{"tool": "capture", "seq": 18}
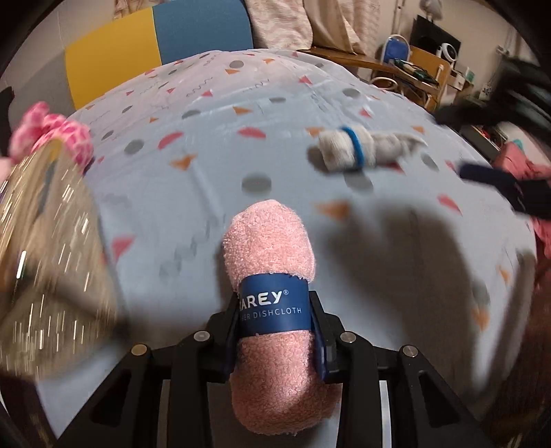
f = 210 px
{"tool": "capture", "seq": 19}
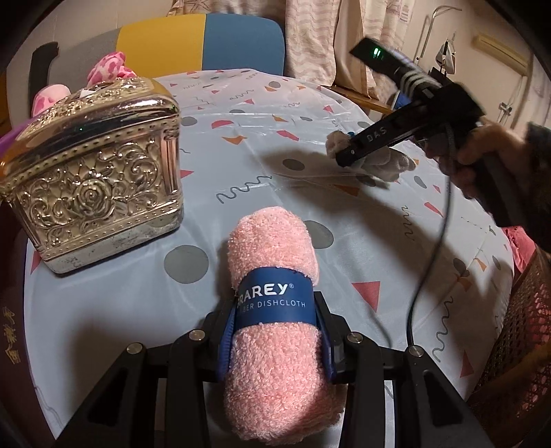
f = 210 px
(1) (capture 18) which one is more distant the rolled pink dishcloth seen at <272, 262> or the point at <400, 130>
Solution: The point at <400, 130>.
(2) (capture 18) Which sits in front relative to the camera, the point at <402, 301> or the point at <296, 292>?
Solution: The point at <296, 292>.
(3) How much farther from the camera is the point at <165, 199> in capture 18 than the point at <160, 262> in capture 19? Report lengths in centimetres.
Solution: 4.6 centimetres.
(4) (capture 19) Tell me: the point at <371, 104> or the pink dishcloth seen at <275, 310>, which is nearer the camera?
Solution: The pink dishcloth seen at <275, 310>.
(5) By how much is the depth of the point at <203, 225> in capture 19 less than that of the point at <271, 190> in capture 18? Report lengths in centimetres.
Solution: 2.6 centimetres.
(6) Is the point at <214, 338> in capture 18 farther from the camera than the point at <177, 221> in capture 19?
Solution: No.
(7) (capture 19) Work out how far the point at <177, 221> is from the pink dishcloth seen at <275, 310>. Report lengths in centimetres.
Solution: 9.9 centimetres.
